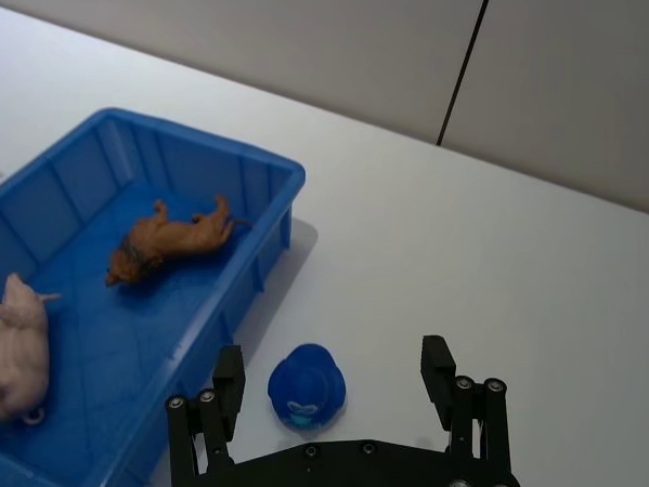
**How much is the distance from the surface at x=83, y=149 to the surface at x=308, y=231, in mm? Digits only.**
184

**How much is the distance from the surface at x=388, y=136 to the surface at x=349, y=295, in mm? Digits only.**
206

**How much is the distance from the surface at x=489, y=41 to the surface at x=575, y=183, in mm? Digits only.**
164

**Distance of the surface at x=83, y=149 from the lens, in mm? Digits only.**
319

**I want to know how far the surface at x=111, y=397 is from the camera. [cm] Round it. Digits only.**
26

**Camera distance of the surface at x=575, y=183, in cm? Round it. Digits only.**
42

